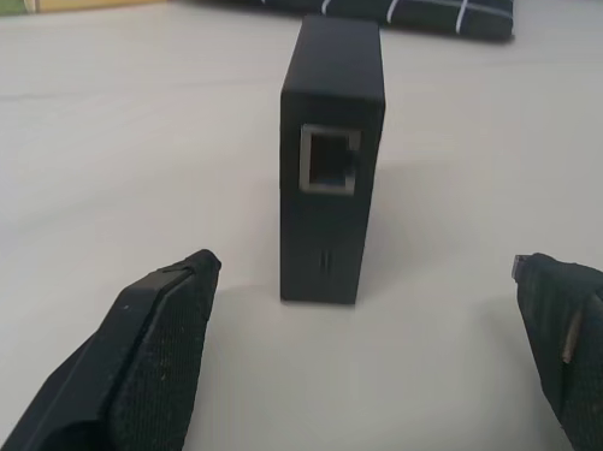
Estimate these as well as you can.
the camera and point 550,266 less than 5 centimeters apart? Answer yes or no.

No

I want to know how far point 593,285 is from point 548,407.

3.7 centimeters

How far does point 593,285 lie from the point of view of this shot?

7.0 centimeters

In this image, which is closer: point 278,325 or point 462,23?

Point 278,325

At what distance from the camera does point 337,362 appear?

10.5 centimeters

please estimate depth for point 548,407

9.4 centimeters

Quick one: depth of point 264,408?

9.7 centimeters

